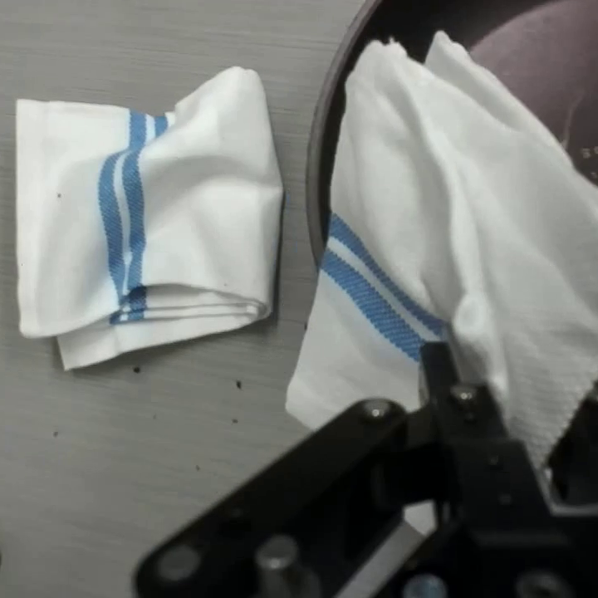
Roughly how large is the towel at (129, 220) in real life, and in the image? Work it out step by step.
Real size ≈ 16.1 cm
Opposite edges: (16, 238), (281, 198)
Apparent size = √((281 − 16)² + (238 − 198)²) = 268 px
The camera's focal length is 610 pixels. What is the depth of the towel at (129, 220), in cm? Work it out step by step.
Depth = focal length × real size / apparent size = 610 × 16.1 / 268 = 36.6 cm
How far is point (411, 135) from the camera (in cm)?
16.1
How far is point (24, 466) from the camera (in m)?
0.410
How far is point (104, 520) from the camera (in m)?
0.399
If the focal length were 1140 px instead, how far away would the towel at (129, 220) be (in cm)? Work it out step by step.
Depth = focal length × real size / apparent size = 1140 × 16.1 / 268 = 68.5 cm
